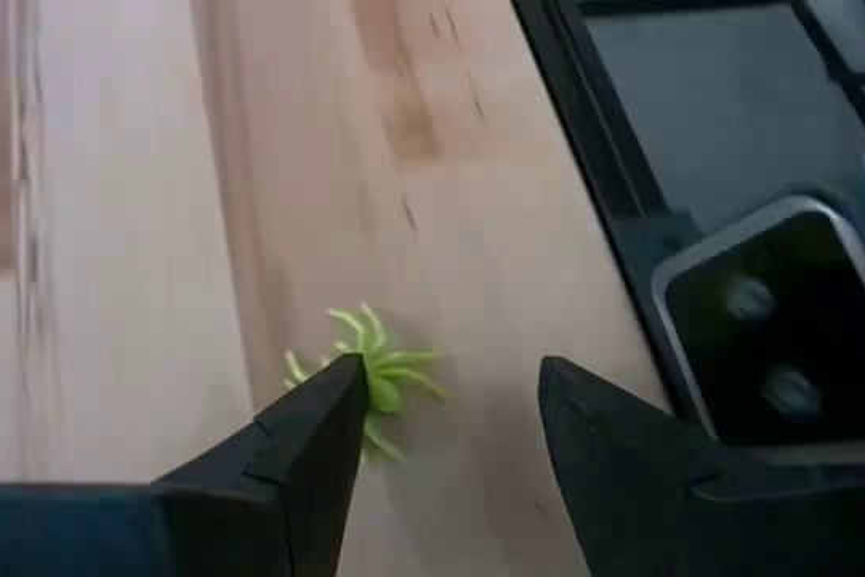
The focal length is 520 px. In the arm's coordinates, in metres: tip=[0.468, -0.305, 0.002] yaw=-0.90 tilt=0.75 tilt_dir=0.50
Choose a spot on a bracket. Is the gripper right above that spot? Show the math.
Bracket: pixel (768, 343)
Going straight down, the gripper lands at: (452, 388)
Gap right in the picture: about 0.056 m
Gap up in the picture: about 0.005 m
Picture right, in the arm's axes = (cos(yaw), sin(yaw)) = (cos(-0.90), sin(-0.90)) = (0.622, -0.783)
Picture up, in the arm's axes = (-sin(yaw), cos(yaw)) = (0.783, 0.622)
Move = gap right * picture right + gap up * picture up = 0.056 * (0.622, -0.783) + 0.005 * (0.783, 0.622) = (0.039, -0.041) m
Goal = tip + move = (0.468, -0.305) + (0.039, -0.041) = (0.507, -0.346) m
Distance to move = sqrt(0.039^2 + (-0.041)^2) = 0.057 m
Lined up (within 0.02 m)? 0.057 >= 0.02, so no
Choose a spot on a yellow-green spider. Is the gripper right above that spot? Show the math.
Yellow-green spider: pixel (383, 377)
Going straight down, the gripper lands at: (452, 388)
Gap right in the picture: about -0.015 m
Gap up in the picture: about 0.002 m
Picture right, in the arm's axes = (cos(yaw), sin(yaw)) = (cos(-0.90), sin(-0.90)) = (0.622, -0.783)
Picture up, in the arm's axes = (-sin(yaw), cos(yaw)) = (0.783, 0.622)
Move = gap right * picture right + gap up * picture up = -0.015 * (0.622, -0.783) + 0.002 * (0.783, 0.622) = (-0.008, 0.013) m
Goal = tip + move = (0.468, -0.305) + (-0.008, 0.013) = (0.460, -0.292) m
Distance to move = sqrt((-0.008)^2 + 0.013^2) = 0.015 m
Lined up (within 0.02 m)? 0.015 < 0.02, so yes
